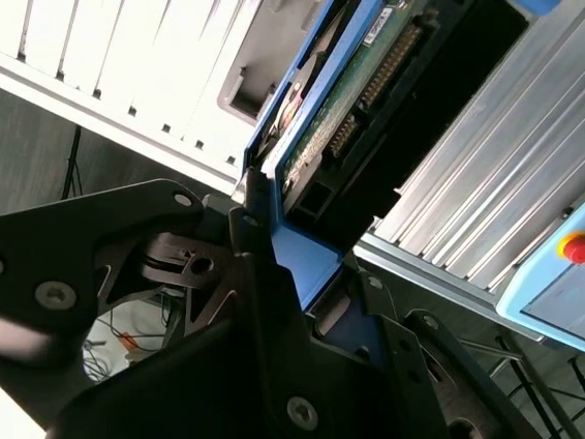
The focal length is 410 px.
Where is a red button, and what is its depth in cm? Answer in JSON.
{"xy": [578, 251], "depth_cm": 46.1}
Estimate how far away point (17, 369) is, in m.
0.067
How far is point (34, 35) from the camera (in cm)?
40.4
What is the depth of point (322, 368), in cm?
8.4
